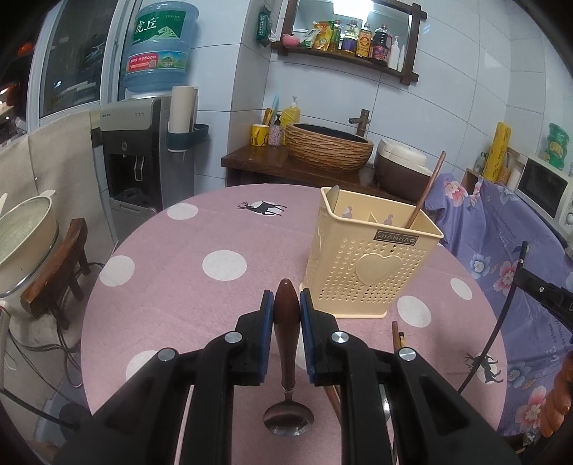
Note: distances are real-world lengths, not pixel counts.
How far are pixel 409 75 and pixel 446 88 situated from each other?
0.268 m

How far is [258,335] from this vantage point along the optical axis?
82mm

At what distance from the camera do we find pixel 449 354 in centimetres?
23.4

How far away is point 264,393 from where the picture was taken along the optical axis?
0.614 feet

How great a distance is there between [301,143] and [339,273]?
66.9cm

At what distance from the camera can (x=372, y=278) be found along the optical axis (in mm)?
235

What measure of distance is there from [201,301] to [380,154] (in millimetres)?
754

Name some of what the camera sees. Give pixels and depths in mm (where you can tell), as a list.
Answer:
- brown chopstick (427,190): 242 mm
- pink dotted tablecloth (186,286): 285 mm
- cream utensil holder (372,264): 222 mm
- pale spoon (333,199)

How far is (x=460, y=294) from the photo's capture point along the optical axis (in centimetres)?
34.8

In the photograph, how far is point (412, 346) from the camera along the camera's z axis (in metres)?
0.250

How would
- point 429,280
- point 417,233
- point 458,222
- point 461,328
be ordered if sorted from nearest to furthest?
1. point 417,233
2. point 461,328
3. point 429,280
4. point 458,222

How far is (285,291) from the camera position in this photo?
0.121 meters

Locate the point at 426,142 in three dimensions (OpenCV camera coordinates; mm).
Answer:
(792, -553, 967)

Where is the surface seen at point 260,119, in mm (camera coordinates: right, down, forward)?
(-146, -660, 1066)

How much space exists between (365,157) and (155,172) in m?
0.790

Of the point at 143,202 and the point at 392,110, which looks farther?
the point at 392,110

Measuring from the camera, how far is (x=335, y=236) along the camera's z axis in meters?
0.201

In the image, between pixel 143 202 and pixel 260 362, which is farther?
pixel 143 202
